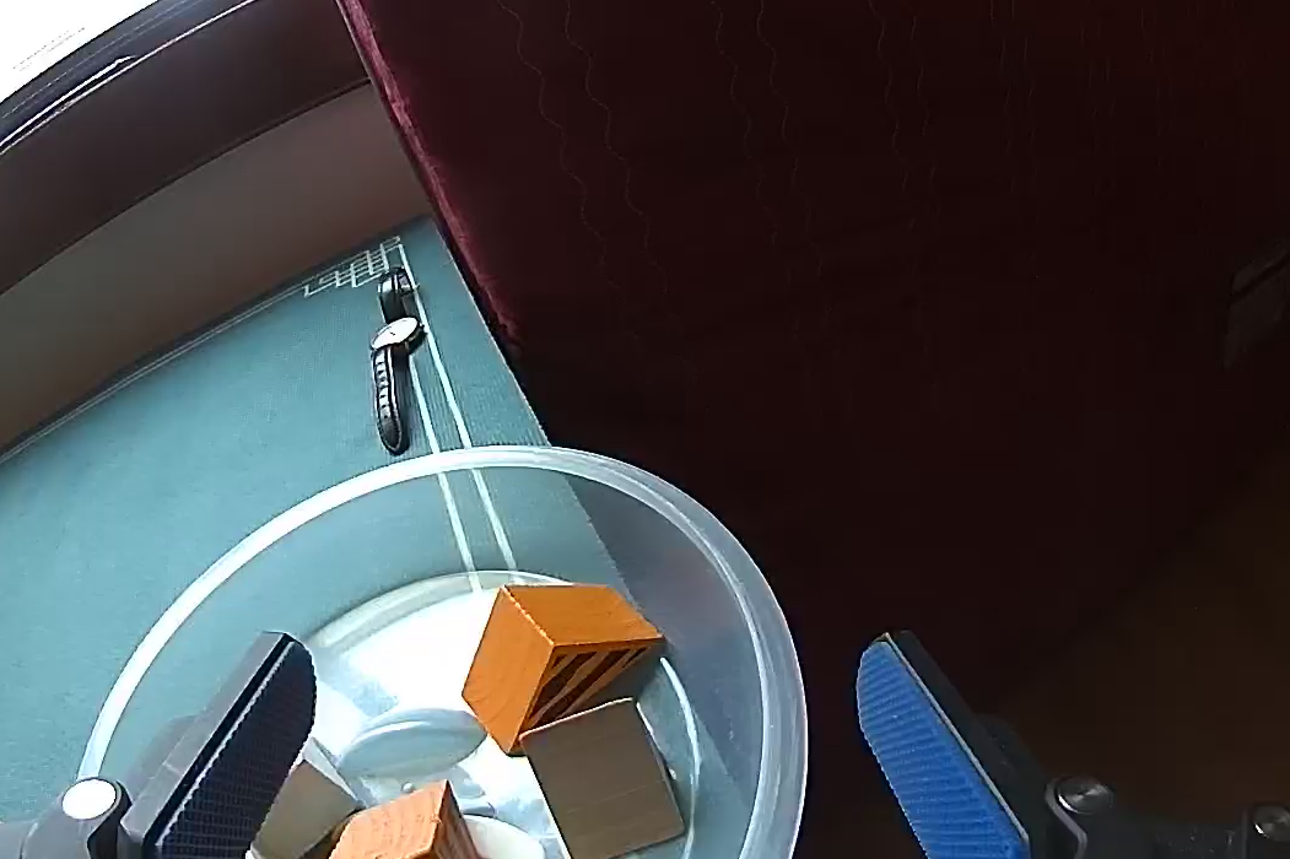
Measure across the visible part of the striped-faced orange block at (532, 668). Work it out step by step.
True size ≈ 5.6 cm
Opposite edges: (479, 722), (611, 590)
Size in pixels = sqrt((611 - 479)^2 + (722 - 590)^2) = 187 px
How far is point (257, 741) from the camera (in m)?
0.09
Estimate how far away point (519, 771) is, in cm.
19.7
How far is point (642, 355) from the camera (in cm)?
44.8
